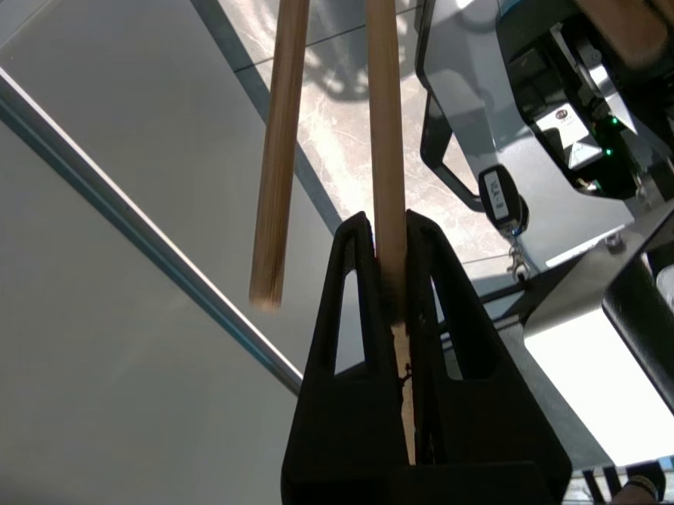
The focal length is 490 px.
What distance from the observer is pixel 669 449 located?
0.314 metres

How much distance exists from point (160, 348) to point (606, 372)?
1.209ft

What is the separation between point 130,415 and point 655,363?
38.9 cm

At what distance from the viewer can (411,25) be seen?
0.743 m

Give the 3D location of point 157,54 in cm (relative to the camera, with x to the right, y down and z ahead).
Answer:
(-20.3, -22.3, 55.5)

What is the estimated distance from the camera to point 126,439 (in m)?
0.398

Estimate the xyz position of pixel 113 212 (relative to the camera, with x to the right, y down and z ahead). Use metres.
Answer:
(-0.199, -0.035, 0.439)

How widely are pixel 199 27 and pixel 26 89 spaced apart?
323 millimetres

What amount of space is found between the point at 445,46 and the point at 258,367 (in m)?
0.429

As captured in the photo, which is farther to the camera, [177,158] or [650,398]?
[177,158]

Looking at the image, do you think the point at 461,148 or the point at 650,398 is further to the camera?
the point at 461,148

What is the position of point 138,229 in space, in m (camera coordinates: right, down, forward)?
(-0.187, -0.022, 0.463)

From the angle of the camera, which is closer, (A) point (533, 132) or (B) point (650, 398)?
(B) point (650, 398)

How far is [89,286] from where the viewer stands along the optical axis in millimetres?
399

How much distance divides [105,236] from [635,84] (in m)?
0.599

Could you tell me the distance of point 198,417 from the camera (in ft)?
1.582

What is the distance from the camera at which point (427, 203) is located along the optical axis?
1.023 meters

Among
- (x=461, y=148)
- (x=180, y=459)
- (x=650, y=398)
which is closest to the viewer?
(x=650, y=398)

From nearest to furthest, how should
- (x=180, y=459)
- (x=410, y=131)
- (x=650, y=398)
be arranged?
(x=650, y=398)
(x=180, y=459)
(x=410, y=131)

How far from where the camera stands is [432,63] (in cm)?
53.4

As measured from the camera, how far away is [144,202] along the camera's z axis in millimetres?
478

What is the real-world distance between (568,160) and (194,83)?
496 millimetres

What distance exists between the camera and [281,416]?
24.98 inches
